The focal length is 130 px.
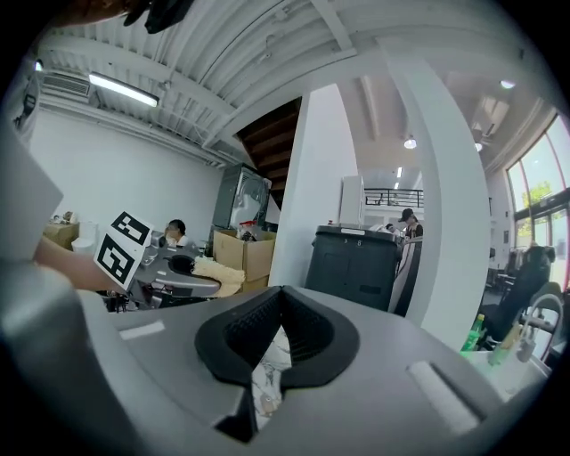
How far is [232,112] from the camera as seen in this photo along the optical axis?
1435 millimetres

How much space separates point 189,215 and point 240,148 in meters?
1.835

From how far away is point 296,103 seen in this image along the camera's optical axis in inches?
49.47

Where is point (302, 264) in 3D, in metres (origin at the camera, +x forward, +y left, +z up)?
(1.092, -0.157, -0.354)

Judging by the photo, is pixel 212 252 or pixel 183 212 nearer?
pixel 212 252

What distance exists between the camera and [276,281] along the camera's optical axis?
35.17 inches

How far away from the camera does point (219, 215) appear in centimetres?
164.2

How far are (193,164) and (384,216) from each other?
641.3cm

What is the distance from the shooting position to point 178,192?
2.430 metres

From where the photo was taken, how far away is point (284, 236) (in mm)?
917

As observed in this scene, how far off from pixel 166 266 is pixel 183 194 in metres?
3.157

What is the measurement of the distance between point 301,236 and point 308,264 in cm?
32.5

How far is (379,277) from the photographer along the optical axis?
0.610 meters

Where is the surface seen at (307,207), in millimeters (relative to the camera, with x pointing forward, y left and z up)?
(1074, -195, 128)

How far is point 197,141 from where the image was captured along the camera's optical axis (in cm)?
245.8

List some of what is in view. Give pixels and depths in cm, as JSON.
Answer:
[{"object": "scrubber", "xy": [217, 271], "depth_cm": 20.0}]

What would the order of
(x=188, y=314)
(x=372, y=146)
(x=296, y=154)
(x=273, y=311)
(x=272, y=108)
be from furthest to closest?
(x=372, y=146)
(x=272, y=108)
(x=296, y=154)
(x=273, y=311)
(x=188, y=314)

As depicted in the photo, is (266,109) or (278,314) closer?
(278,314)
